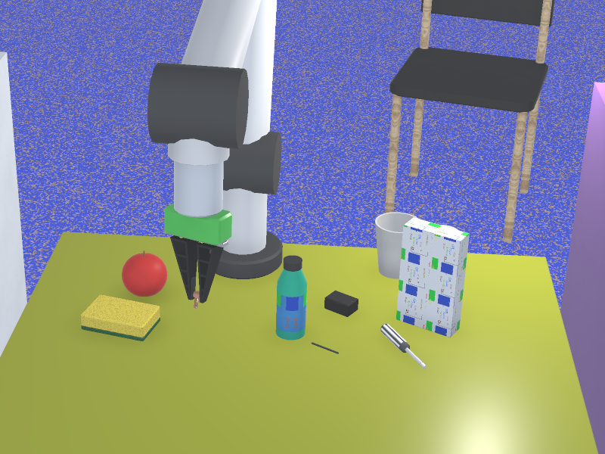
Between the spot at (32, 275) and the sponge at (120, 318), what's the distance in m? 1.64
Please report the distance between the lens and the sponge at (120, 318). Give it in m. 1.95
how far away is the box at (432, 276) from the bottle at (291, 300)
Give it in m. 0.23
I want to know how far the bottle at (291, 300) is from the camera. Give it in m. 1.92
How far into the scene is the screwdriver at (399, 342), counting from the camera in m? 1.93
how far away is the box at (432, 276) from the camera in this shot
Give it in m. 1.95
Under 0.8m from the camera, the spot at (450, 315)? no
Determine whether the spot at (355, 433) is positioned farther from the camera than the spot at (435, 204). no
